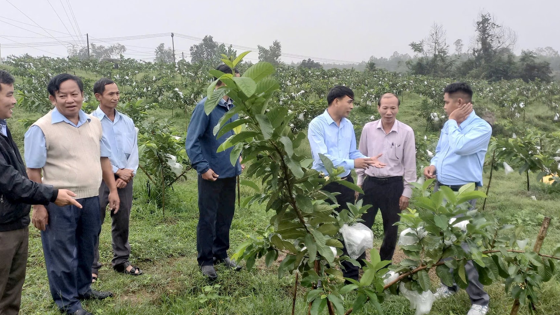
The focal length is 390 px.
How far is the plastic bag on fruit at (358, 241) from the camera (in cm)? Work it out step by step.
Edge pixels: (345, 224), (357, 258)
Actual size ≈ 15.9 cm
Apparent size = √((357 − 345)² + (258 − 224)²) = 36 px
Depth = focal length × actual size ÷ apparent size = 390 × 15.9 ÷ 36 = 172.2 cm
